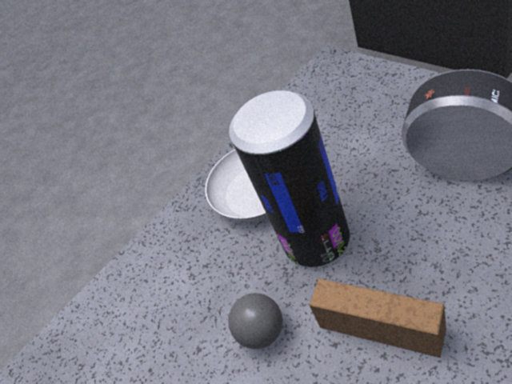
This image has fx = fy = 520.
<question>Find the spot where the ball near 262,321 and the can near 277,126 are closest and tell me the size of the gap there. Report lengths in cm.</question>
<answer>3.8</answer>
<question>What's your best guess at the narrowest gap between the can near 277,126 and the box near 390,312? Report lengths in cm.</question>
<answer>2.9</answer>
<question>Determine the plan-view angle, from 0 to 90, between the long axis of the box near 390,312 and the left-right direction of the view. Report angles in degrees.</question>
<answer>23</answer>
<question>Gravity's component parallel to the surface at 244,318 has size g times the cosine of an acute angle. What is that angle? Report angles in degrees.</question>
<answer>68</answer>
